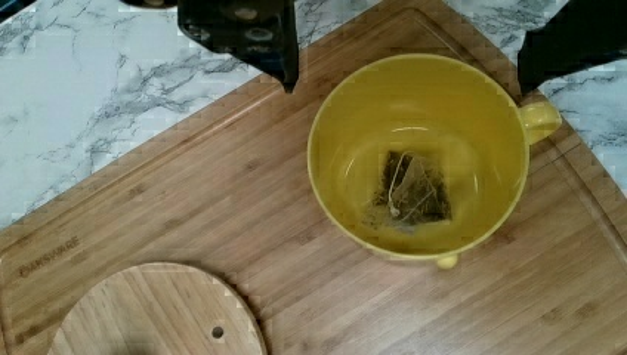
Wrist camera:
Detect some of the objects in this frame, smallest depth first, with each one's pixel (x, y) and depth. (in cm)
yellow mug: [444, 107], 27.2 cm
round wooden lid: [147, 308], 28.3 cm
tea bag: [413, 193], 28.7 cm
wooden cutting board: [225, 193], 32.4 cm

